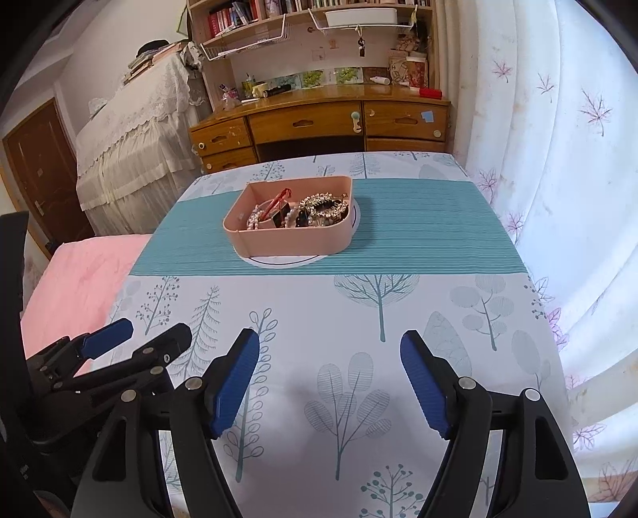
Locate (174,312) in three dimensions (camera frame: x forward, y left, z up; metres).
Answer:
(0.286, 0.216, -0.053)

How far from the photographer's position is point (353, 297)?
26.9 cm

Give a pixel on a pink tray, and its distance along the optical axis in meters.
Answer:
[291,239], 0.298 meters

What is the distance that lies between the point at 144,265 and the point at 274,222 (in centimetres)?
27.5

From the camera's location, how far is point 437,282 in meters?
0.266

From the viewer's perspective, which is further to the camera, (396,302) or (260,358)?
(396,302)

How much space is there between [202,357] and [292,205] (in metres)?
0.275

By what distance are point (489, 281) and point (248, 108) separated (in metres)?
1.153

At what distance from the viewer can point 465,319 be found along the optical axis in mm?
230

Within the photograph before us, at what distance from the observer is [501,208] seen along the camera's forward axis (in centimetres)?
48.3

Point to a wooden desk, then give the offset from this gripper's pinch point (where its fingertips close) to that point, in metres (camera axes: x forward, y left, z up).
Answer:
[319, 119], offset (0.719, 0.043, 0.663)

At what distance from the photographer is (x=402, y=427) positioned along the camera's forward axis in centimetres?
17.5

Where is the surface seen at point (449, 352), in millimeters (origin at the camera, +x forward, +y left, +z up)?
(212, -117, -77)

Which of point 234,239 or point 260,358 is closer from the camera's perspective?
point 260,358

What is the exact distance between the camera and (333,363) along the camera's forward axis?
0.735 ft

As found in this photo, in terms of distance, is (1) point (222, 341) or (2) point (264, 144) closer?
(1) point (222, 341)

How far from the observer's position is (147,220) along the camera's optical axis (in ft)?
4.134

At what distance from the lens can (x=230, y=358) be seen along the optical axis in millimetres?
91

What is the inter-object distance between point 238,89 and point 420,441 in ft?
5.643
